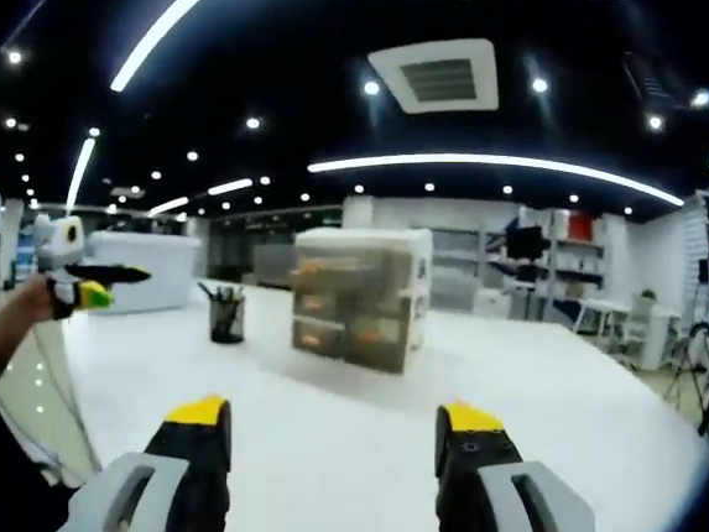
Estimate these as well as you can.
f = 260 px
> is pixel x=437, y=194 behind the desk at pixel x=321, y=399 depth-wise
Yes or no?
yes
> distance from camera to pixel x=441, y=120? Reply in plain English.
Its depth is about 282 cm.
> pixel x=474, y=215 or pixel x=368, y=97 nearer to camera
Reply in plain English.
That would be pixel x=368, y=97.
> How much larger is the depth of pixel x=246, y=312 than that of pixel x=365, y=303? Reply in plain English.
About 40 cm.
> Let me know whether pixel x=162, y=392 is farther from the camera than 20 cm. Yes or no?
yes
